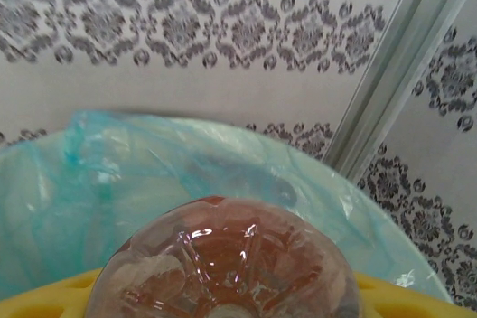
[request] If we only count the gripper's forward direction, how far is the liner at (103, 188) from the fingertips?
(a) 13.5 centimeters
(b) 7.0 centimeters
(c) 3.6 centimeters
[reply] a
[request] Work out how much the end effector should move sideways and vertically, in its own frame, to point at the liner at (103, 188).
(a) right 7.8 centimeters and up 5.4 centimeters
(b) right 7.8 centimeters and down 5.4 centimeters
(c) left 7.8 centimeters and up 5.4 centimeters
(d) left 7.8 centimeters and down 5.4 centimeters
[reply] d
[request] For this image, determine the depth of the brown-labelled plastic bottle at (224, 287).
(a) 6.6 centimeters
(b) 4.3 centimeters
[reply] a
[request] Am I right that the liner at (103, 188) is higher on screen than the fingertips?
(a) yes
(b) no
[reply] a
